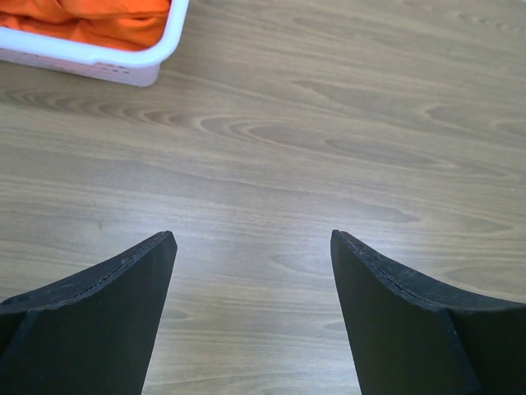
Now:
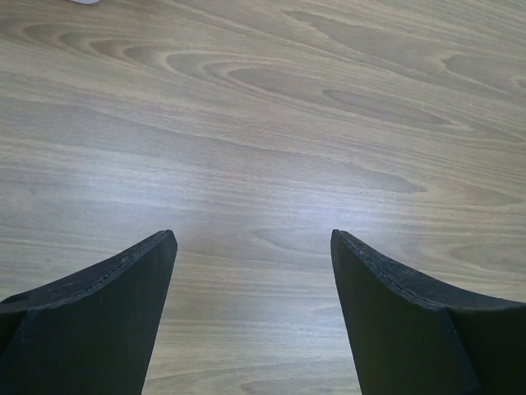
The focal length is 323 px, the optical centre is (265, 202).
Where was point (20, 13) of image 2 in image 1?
[97, 97]
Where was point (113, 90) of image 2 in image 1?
[161, 147]
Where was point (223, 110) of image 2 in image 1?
[245, 160]
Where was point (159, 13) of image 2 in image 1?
[195, 89]
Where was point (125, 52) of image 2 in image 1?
[169, 119]
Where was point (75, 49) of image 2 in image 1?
[133, 119]
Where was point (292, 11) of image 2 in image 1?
[297, 81]
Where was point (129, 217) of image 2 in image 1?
hidden
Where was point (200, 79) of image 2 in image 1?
[226, 136]
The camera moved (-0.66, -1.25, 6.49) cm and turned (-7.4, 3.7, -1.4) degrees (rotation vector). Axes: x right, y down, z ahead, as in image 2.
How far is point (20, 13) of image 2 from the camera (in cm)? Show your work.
In image 1: (97, 97)
Lens distortion: small
Corrected for the turn = (97, 97) rotated by (7.4, -3.7, 1.4) degrees = (63, 39)
Shift in x = 63 - 20 = 43 px
Pixels from centre = 63 - 265 = -202 px
Depth = (focal length · move right - pixels from centre · move ahead) / shift = (323 · (-0.66) - (-202) · 6.49) / 43 = (-213.18 - (-1310.98)) / 43 = 1097.8 / 43 = 25.5 cm
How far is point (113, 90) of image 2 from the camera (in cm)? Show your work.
In image 1: (161, 147)
Lens distortion: small
Corrected for the turn = (161, 147) rotated by (7.4, -3.7, 1.4) degrees = (136, 98)
Shift in x = 136 - 113 = 23 px
Pixels from centre = 136 - 265 = -129 px
Depth = (focal length · move right - pixels from centre · move ahead) / shift = (323 · (-0.66) - (-129) · 6.49) / 23 = (-213.18 - (-837.21)) / 23 = 624.03 / 23 = 27.1 cm
